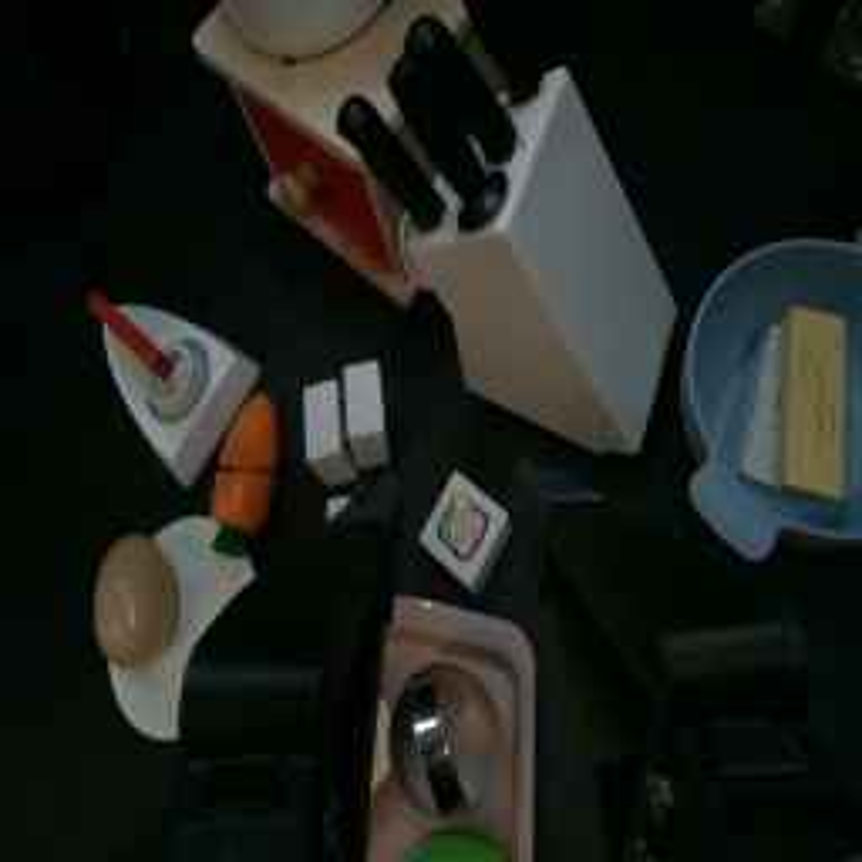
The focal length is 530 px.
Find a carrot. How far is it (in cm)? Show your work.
Position in the image: (244, 483)
Edges: (216, 469), (273, 479)
Size in the image = √((273 − 216)² + (479 − 469)²) = 58 px
Actual size ≈ 3.5 cm
Depth = focal length × actual size ÷ size in the image = 530 × 3.5 ÷ 58 = 32.0 cm
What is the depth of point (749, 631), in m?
0.073
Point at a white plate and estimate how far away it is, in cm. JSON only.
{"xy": [149, 695], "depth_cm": 33.2}
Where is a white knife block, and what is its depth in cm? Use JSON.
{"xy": [560, 311], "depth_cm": 24.6}
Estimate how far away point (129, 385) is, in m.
0.383
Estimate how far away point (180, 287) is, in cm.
43.3
